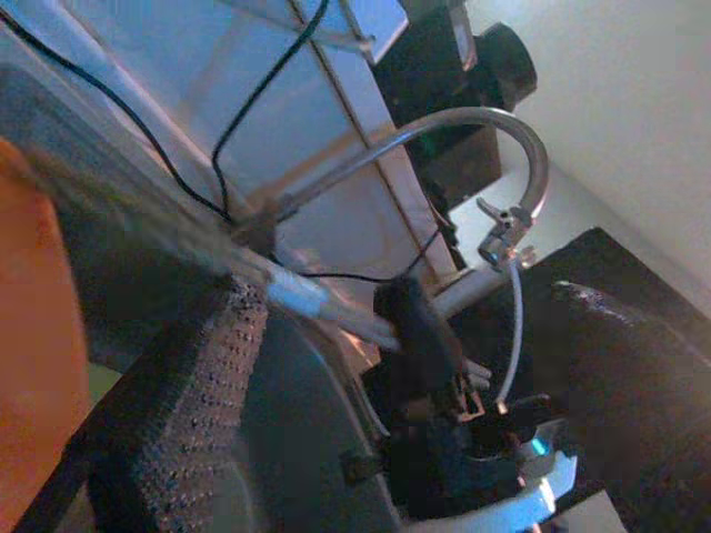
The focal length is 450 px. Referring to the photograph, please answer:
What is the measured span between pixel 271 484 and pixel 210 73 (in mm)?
489

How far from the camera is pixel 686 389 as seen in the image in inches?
2.61

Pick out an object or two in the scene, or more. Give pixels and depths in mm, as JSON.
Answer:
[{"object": "curved faucet", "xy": [489, 116], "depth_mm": 455}]

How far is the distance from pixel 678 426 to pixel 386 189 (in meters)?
0.560

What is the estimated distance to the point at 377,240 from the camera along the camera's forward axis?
2.265 feet

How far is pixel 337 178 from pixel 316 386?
0.938ft

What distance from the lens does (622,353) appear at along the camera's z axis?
0.079 meters

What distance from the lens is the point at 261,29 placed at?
40.4 centimetres

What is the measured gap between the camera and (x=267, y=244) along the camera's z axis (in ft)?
1.594

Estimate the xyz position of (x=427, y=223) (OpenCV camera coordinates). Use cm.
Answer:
(10.5, -6.5, 68.1)

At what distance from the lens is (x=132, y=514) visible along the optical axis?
5.7cm

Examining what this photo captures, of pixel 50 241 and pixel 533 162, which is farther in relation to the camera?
pixel 533 162

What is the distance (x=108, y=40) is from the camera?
377 millimetres

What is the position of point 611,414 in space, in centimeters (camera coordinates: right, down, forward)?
(4.6, 2.7, 8.1)

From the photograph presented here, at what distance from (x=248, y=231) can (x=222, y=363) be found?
1.385ft

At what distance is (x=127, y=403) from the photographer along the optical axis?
63 millimetres

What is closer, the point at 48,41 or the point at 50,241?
the point at 50,241

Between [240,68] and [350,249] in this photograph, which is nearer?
[240,68]
